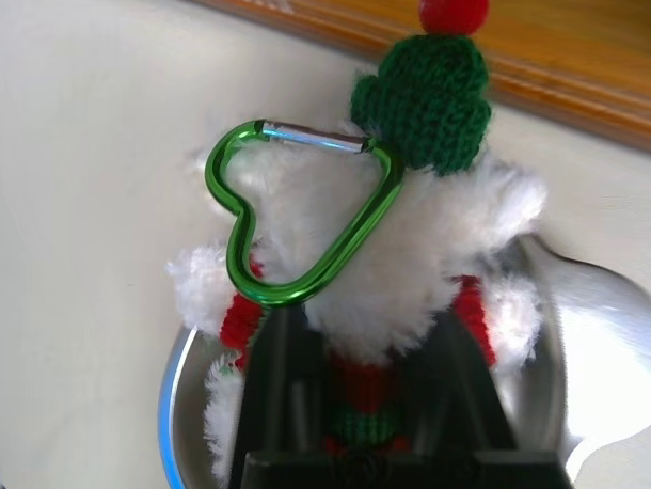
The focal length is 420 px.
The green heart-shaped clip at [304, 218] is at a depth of 0.081 m.
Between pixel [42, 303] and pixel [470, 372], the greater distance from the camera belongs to pixel [42, 303].
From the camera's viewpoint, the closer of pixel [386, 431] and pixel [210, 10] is pixel [386, 431].
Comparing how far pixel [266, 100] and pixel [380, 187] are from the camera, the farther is pixel [266, 100].
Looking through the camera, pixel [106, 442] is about 0.192 m away.
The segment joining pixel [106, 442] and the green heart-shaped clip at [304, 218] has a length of 0.176 m.
